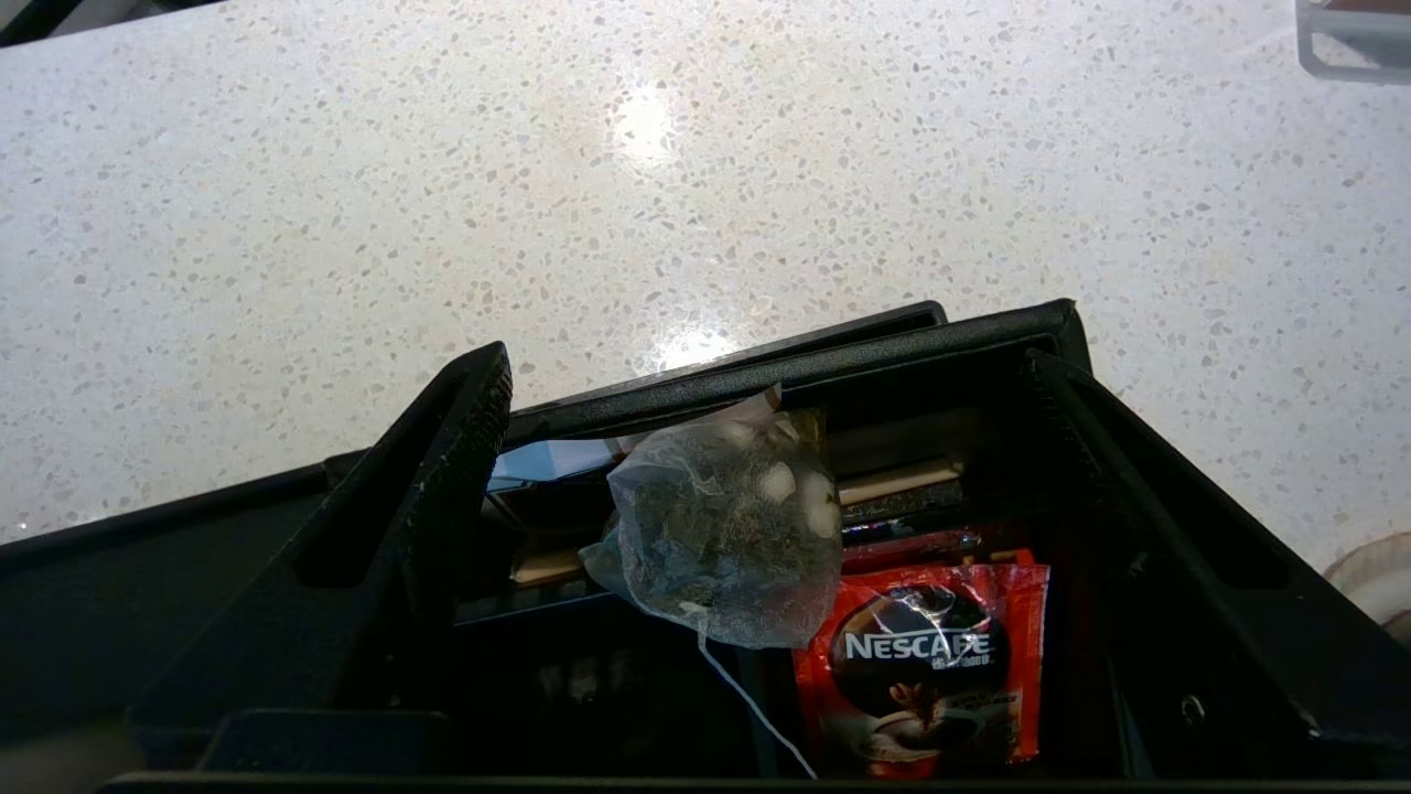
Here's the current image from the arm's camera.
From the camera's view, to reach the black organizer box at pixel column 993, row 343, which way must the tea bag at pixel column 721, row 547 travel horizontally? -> right
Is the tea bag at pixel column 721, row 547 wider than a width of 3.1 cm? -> Yes
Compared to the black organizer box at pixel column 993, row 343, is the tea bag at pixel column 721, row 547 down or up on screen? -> down
